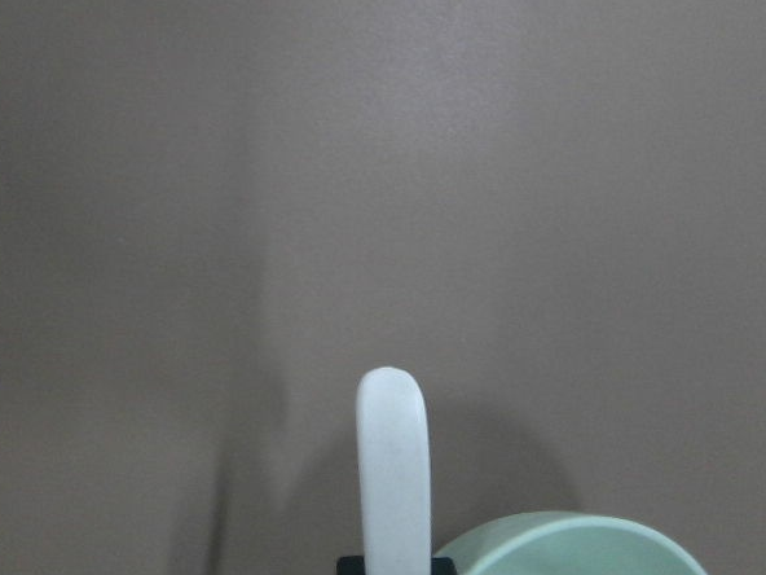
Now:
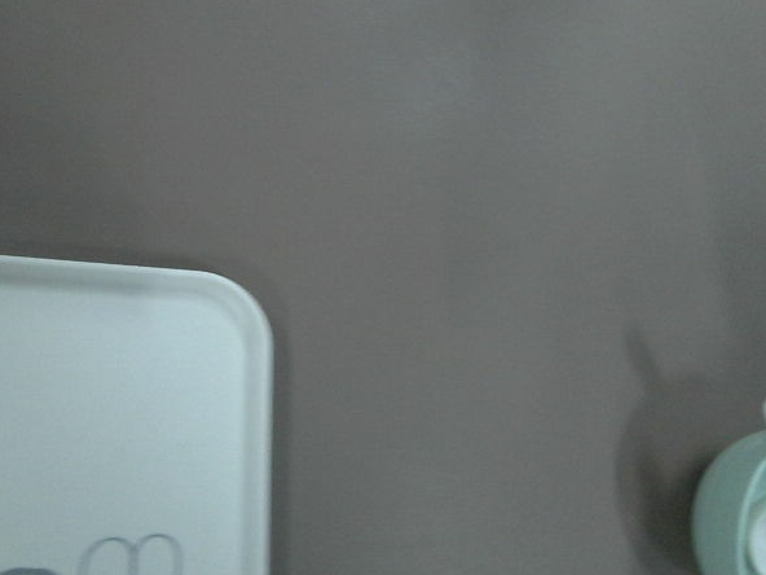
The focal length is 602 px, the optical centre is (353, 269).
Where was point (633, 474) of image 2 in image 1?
[187, 558]
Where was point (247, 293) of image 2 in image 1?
out of view
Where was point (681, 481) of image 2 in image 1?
out of view
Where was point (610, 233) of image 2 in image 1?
[238, 154]
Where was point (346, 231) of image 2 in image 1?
out of view
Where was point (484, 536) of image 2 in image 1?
out of view
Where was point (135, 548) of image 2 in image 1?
out of view
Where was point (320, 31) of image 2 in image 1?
out of view
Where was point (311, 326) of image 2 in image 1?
out of view
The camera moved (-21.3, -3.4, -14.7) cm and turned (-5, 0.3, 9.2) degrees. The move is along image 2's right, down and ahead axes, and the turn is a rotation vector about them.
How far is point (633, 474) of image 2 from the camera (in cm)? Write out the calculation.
Match in image 1: (187, 558)
Lens distortion: small
Without the rotation = (187, 558) rotated by (5, -0.3, -9.2) degrees = (233, 518)
Shift in x = 233 − 633 = -400 px
Pixels from centre = 233 − 353 = -120 px
Depth = (focal length × move right − pixels from centre × move ahead) / shift = (602 × (-21.3) − (-120) × (-14.7)) / (-400) = (-12822.6 − 1764) / (-400) = -14586.6 / (-400) = 36.5 cm
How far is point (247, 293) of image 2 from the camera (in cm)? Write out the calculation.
Match in image 1: out of view, so can't triangulate
Depth ≈ 29.8 cm
